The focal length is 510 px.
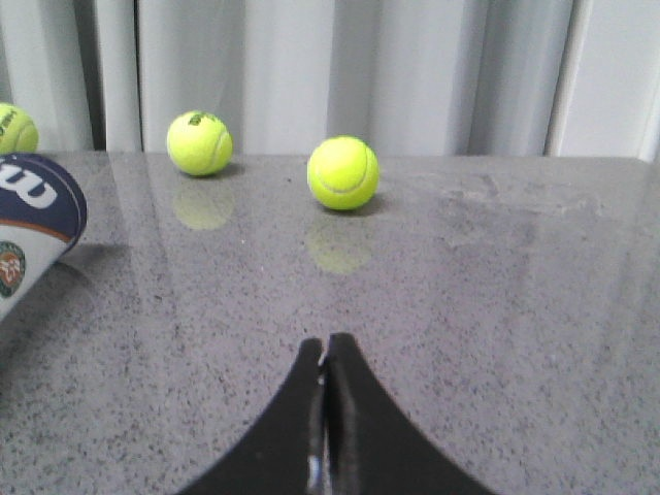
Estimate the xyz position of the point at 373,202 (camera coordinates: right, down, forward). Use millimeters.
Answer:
(47, -33, 505)

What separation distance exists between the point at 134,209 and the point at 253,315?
21.2cm

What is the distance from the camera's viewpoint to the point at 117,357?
26.7 cm

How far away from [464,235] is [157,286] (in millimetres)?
251

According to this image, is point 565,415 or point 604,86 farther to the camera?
point 604,86

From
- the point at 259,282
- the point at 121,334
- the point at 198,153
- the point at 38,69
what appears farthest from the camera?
the point at 38,69

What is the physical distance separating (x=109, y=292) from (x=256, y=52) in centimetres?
40.2

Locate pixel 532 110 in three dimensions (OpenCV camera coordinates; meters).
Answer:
(0.273, -0.165, 0.678)

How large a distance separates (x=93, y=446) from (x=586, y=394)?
22.9 cm

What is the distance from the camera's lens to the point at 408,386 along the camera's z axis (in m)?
0.254

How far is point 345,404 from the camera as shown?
84 mm

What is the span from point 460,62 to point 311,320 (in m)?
0.468

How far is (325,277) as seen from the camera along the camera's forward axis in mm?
353

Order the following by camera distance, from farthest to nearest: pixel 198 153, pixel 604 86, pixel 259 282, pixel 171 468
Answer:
1. pixel 604 86
2. pixel 198 153
3. pixel 259 282
4. pixel 171 468

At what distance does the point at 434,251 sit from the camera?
15.83 inches

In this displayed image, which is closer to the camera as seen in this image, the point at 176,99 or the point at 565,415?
the point at 565,415

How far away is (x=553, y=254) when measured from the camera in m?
0.406

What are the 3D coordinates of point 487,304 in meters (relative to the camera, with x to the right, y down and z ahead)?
(0.104, 0.045, 0.329)

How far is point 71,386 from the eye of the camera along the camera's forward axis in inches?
9.67

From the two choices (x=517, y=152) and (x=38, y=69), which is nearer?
(x=38, y=69)

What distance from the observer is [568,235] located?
441mm

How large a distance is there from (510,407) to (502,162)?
0.475 m

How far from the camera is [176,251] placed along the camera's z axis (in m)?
0.385
